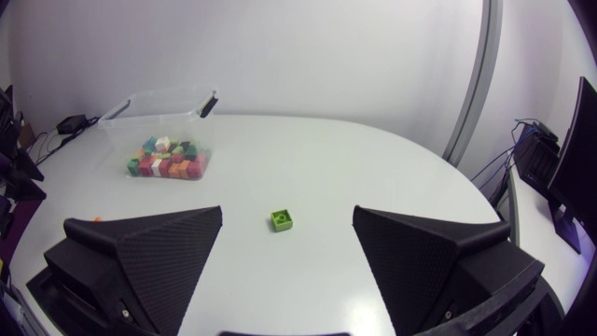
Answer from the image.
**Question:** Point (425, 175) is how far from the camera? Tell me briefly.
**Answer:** Around 51.2 cm.

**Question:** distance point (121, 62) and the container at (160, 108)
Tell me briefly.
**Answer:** Looks like 45.9 cm.

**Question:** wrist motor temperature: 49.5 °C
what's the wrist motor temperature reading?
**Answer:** the wrist motor is at 49.5 °C.

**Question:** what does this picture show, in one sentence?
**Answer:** it's a view from a robot gripper looking over a white table with small colored blocks and a see-through plastic bin.

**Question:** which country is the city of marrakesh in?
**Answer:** morocco

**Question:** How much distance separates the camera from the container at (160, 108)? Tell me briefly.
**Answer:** Looks like 50.8 cm.

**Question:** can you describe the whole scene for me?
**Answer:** a two-fingered black gripper is held over a white table with a rounded edge, and a small green block sits on the table between the fingers. further back there's a clear plastic bin with lots of colorful blocks in it. a pale wall is behind the table, and there's a dark monitor off to the right.

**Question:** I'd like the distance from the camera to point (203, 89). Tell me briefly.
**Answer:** It's about 49.2 cm away.

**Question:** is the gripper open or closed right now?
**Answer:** open

